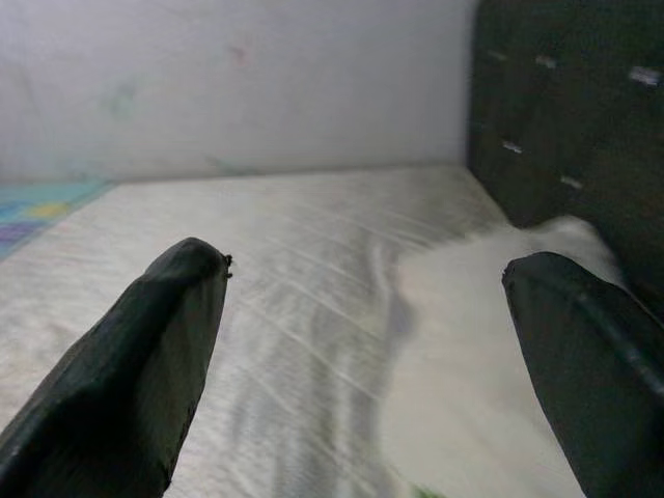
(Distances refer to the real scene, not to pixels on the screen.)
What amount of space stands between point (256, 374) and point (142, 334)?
59.0 cm

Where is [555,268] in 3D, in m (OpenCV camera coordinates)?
(0.046, 0.005, 0.088)

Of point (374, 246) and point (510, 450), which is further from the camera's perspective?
point (374, 246)

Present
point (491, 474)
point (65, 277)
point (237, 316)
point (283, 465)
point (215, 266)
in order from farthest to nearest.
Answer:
1. point (65, 277)
2. point (237, 316)
3. point (283, 465)
4. point (491, 474)
5. point (215, 266)

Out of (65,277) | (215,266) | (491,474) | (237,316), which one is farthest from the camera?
(65,277)

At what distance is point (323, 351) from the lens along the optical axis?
658mm

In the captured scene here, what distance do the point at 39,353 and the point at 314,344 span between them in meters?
0.456

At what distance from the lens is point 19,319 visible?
2.605 feet

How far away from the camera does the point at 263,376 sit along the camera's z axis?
61.5cm

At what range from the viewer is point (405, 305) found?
552 mm

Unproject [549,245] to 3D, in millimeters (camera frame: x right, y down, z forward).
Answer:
(290, 0, 569)

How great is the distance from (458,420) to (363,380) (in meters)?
0.256

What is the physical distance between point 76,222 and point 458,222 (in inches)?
41.49

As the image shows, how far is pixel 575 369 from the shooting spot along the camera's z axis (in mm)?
77

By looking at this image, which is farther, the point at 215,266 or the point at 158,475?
the point at 215,266

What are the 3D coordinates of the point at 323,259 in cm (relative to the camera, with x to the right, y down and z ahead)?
(-2.1, 3.1, 90.8)

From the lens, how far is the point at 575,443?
0.079 metres

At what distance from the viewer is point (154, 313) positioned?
0.067 m

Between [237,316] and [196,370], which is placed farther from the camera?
[237,316]

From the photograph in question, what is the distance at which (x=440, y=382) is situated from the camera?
0.396 metres

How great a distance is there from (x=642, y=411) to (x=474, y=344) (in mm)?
370

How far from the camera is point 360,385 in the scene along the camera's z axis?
23.29 inches

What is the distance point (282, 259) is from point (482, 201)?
0.560m
